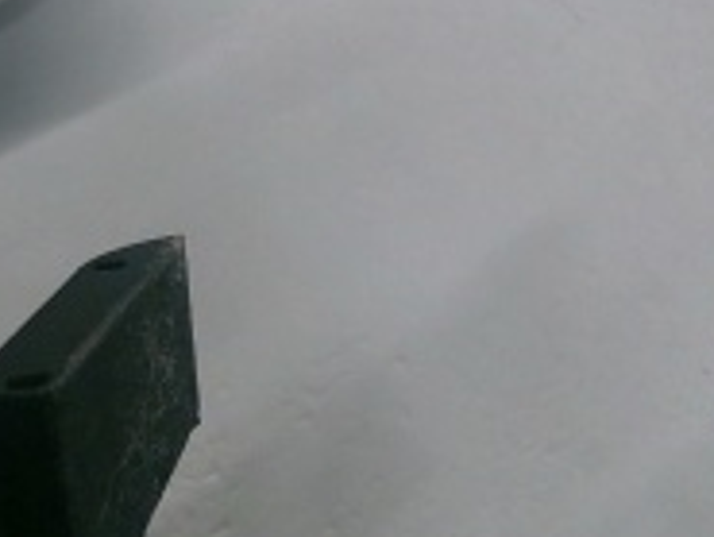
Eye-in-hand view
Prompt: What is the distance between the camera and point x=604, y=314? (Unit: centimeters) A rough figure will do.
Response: Approx. 15 cm.

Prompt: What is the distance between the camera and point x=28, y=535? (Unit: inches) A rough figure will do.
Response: Approx. 3 in.

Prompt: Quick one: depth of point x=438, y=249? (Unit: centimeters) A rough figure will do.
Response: Approx. 16 cm.

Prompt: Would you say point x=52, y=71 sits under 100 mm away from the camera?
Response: No.

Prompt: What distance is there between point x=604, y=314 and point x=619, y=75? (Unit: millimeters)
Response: Approx. 58 mm.

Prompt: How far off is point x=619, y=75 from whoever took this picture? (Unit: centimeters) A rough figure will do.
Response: Approx. 18 cm.

